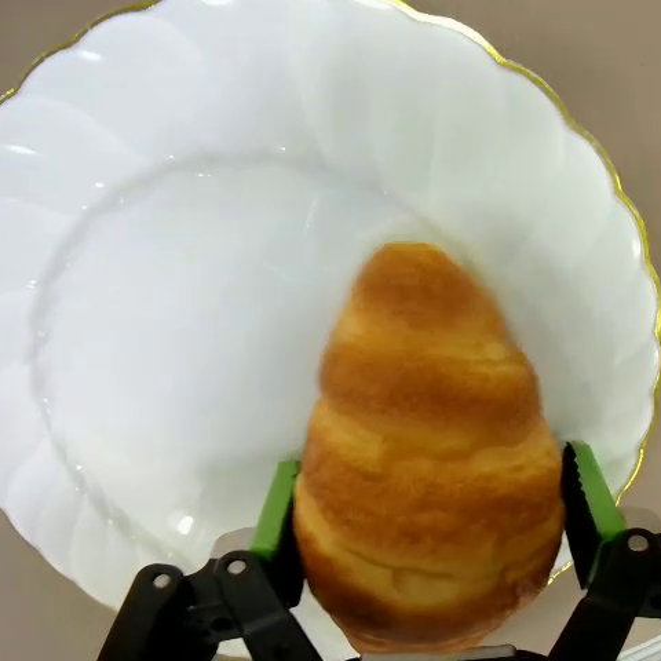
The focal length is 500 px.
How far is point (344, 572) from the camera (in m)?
0.10
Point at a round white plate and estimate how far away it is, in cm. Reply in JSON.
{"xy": [161, 277], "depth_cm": 11.5}
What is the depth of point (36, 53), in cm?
9.3
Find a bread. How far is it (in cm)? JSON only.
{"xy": [426, 453], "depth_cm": 9.7}
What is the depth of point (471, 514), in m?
0.10
